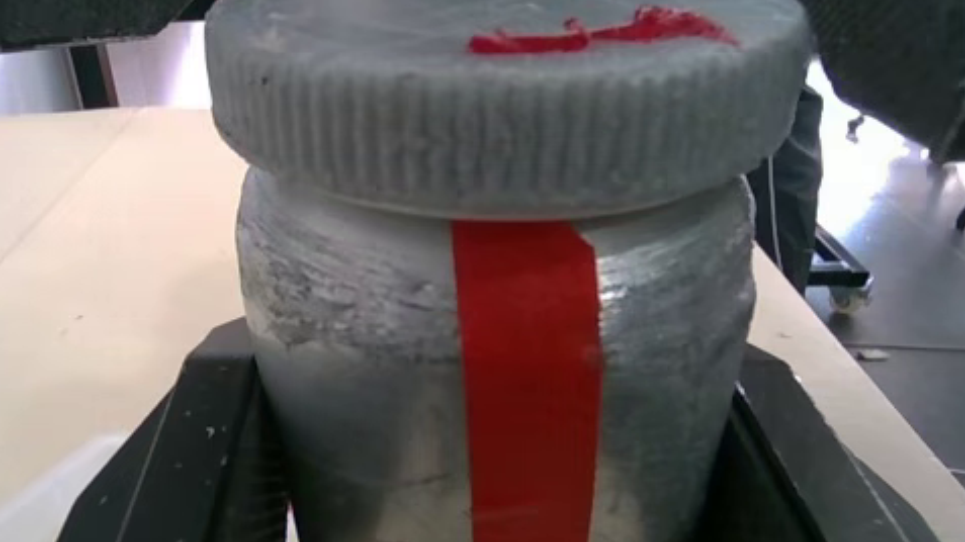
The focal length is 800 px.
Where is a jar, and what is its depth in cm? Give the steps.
Position in the image: (500, 462)
Endpoints: (257, 355), (739, 355)
Apparent size = 739 - 257 = 482 px
Actual size ≈ 4.0 cm
Distance = focal length × actual size / apparent size = 800 × 4.0 / 482 = 6.6 cm
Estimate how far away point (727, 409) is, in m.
0.068
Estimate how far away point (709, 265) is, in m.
0.060
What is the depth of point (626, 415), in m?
0.060
